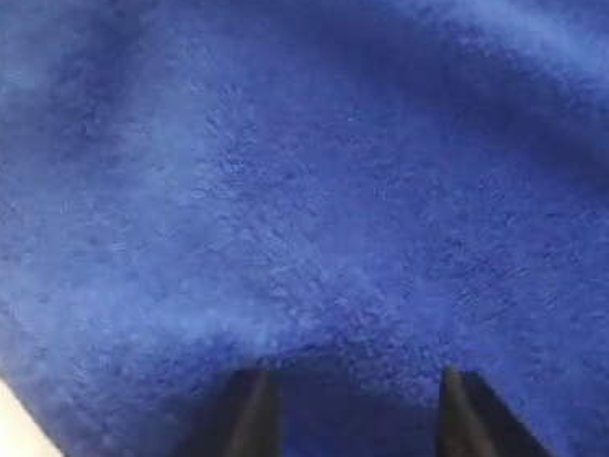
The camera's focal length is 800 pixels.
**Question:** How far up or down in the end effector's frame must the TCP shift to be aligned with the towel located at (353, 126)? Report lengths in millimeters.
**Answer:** Move 40 millimeters up.

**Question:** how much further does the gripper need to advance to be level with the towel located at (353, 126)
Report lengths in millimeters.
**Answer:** I'd say 28 millimeters.

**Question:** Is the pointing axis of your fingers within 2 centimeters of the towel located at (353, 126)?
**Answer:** nope

